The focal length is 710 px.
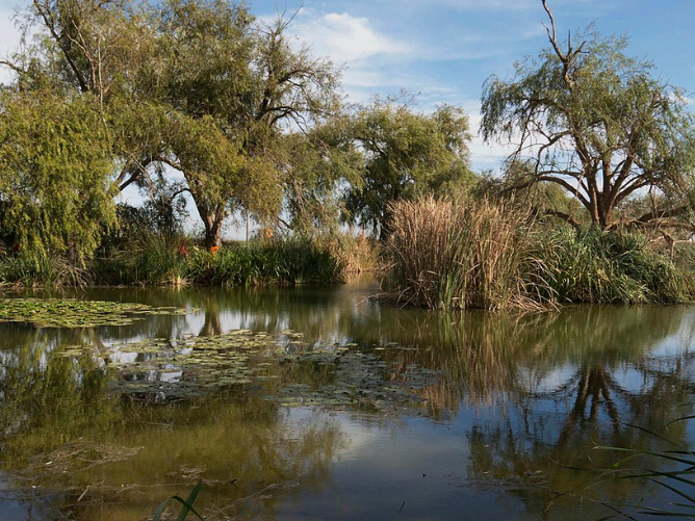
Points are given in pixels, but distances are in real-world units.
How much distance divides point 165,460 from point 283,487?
0.49 metres

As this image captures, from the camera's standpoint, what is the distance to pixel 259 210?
11881 mm

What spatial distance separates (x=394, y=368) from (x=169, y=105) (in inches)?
347

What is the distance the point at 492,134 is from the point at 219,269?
195 inches

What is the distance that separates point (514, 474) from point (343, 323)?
407 cm

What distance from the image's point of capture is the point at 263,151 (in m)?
13.1

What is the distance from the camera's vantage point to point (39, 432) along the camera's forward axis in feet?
9.09

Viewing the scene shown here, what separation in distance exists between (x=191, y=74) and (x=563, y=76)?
6534mm

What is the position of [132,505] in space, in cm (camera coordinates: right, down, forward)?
(-60, 68, 199)

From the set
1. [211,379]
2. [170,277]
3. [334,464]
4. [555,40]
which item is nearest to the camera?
[334,464]

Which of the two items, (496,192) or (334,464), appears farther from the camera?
(496,192)

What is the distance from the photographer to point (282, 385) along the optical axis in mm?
3633

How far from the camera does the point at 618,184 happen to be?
8980mm

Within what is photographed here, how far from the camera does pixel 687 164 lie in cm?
832

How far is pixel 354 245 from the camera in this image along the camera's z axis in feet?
42.8

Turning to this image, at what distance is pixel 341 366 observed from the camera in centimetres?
416

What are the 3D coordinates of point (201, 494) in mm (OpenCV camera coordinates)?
(-424, 680, 2069)

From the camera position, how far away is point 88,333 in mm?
5645

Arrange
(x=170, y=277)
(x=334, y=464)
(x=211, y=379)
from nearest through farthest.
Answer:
(x=334, y=464) < (x=211, y=379) < (x=170, y=277)

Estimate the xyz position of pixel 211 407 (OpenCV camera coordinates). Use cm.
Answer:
(-60, 65, 315)

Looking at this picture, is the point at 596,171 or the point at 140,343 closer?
the point at 140,343

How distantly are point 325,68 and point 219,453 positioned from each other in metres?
11.3

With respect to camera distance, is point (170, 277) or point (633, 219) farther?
point (170, 277)
